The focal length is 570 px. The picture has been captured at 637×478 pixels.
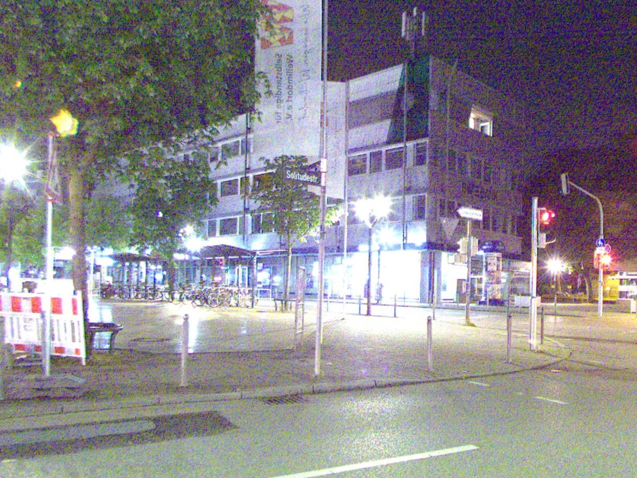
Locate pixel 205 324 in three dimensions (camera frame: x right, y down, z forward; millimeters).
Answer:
(-3004, 2225, 15500)

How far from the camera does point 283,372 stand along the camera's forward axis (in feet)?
27.0

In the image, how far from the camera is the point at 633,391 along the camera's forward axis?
7355mm

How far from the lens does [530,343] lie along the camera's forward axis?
41.3 feet

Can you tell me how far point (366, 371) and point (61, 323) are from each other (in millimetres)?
4717

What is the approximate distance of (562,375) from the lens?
8.70 m

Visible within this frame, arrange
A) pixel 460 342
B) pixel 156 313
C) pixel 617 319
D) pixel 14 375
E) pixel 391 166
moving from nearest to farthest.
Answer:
pixel 14 375
pixel 460 342
pixel 156 313
pixel 617 319
pixel 391 166

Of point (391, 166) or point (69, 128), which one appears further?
point (391, 166)

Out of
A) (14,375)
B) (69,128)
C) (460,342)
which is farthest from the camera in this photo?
(460,342)

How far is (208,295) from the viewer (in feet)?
83.9

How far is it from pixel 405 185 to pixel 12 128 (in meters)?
31.5

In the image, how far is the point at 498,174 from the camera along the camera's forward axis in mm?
45840

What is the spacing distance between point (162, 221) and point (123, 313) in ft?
39.1

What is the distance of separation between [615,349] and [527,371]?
15.2ft

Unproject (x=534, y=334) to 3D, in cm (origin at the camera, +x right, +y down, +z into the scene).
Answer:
(610, 258, 1550)

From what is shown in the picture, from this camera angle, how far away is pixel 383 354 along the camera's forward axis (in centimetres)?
1060

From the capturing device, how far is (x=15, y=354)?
9.07 m

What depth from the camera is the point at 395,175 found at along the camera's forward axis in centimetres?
3974

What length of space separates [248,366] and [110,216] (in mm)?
32654

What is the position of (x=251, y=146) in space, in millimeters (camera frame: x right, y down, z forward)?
(-1432, -1918, 12812)

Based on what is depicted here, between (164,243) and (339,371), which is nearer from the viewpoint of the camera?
(339,371)

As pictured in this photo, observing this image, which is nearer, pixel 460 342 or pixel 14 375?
pixel 14 375

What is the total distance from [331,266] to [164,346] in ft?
118
